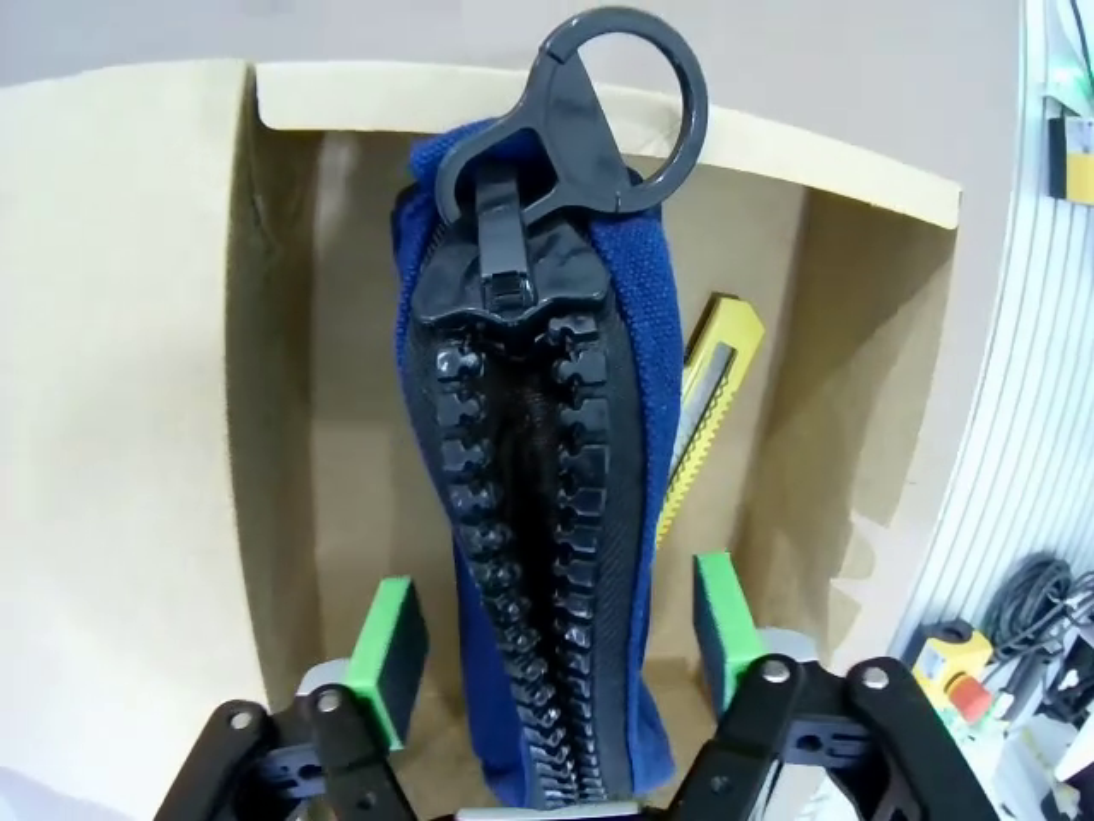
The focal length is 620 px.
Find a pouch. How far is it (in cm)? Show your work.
Position in the image: (547, 512)
Edges: (406, 398), (677, 413)
Size in pixels = √((677 − 406)² + (413 − 398)²) = 271 px
Physical size ≈ 5.1 cm
Depth = focal length × physical size / size in pixels = 620 × 5.1 / 271 = 11.7 cm
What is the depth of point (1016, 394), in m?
0.436
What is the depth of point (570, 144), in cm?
10.5
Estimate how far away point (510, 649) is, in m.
0.121
